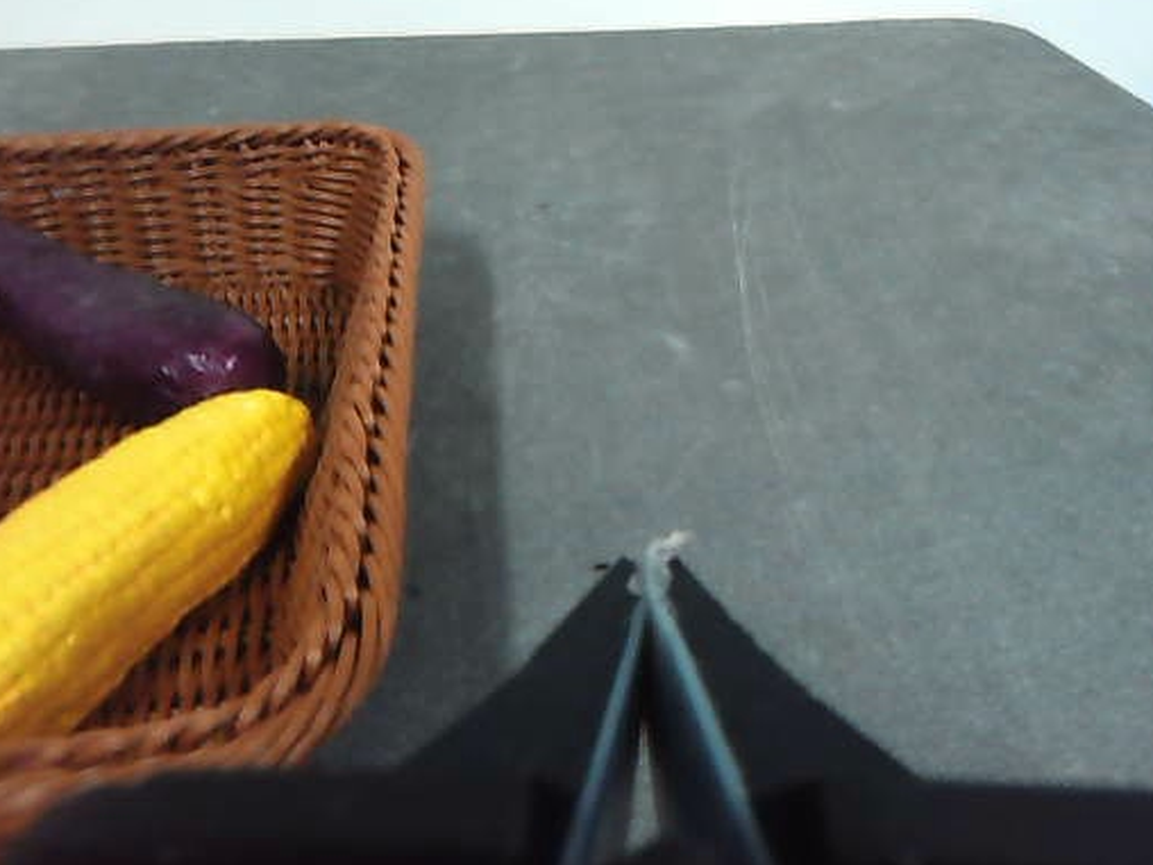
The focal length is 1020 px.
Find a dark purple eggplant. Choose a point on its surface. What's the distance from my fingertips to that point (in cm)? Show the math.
Where the fingertips would meet: at (659, 577), depth ≈ 13.4 cm
Dark purple eggplant: at (110, 321), depth ≈ 29.9 cm
Ahead = object depth - fingertip depth = 29.9 - 13.4 = 16.5 cm
Right of the fingertips ≈ -16.0 cm
Down from the fingertips ≈ -4.3 cm
Straight-line distance = sqrt(ahead^2 + right^2 + down^2) = sqrt(16.5^2 + (-16.0)^2 + (-4.3)^2) = 23.4 cm
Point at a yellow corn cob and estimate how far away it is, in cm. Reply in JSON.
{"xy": [110, 555], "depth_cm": 22.5}
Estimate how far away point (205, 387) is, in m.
0.287
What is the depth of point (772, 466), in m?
0.333
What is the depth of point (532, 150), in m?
0.542
